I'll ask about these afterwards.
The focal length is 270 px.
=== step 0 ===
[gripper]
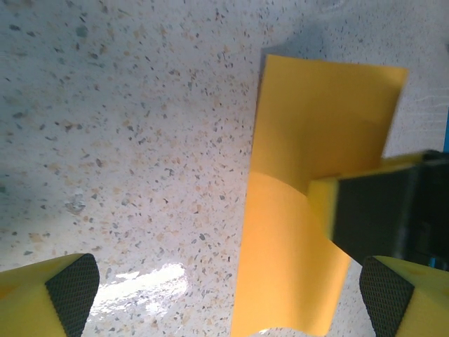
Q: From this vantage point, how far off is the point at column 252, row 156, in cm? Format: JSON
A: {"answer_cm": 18.2}
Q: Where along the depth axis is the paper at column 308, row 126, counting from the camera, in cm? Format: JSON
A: {"answer_cm": 18.3}
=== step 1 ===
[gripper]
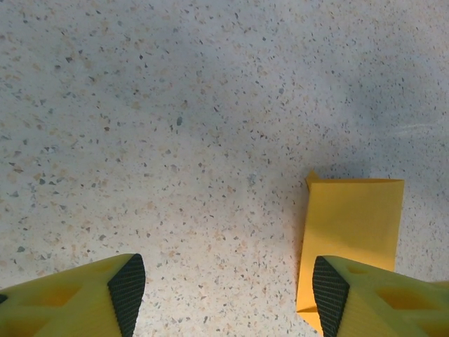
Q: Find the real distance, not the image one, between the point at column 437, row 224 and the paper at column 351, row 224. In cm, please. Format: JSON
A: {"answer_cm": 19.2}
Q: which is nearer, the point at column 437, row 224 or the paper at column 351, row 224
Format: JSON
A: {"answer": "paper at column 351, row 224"}
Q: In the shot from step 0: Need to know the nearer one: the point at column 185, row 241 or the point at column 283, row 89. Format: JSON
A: {"answer": "point at column 185, row 241"}
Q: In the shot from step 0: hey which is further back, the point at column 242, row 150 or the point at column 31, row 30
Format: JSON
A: {"answer": "point at column 242, row 150"}
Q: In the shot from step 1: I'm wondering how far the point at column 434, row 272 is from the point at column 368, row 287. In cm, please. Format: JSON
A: {"answer_cm": 33.6}
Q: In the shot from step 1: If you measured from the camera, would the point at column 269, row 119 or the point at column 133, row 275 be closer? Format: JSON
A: {"answer": "point at column 133, row 275"}
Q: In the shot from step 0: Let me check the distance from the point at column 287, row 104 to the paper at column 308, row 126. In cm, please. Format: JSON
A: {"answer_cm": 2.1}
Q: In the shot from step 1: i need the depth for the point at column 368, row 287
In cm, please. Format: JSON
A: {"answer_cm": 6.7}
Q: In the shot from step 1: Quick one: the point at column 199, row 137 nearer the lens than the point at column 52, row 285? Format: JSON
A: {"answer": false}
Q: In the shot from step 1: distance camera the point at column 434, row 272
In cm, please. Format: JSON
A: {"answer_cm": 31.4}
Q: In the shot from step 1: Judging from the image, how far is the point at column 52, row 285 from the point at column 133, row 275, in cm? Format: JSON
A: {"answer_cm": 2.2}
